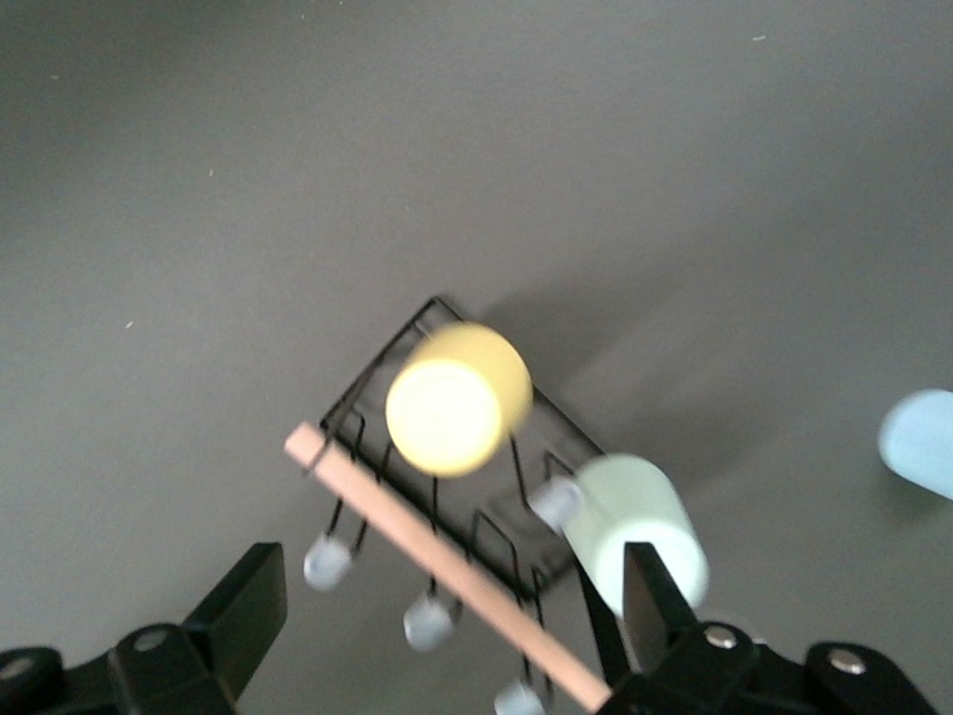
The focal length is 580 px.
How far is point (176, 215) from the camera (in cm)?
40.2
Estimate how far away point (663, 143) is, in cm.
39.5
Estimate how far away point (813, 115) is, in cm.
39.3
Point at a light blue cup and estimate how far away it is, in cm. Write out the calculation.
Pixel: (923, 438)
Edges: (915, 393), (915, 483)
Size in the image = 483 - 393 = 90 px
Real size: about 6.8 cm
Distance from the camera = focal length * real size / size in the image = 580 * 6.8 / 90 = 43.8 cm
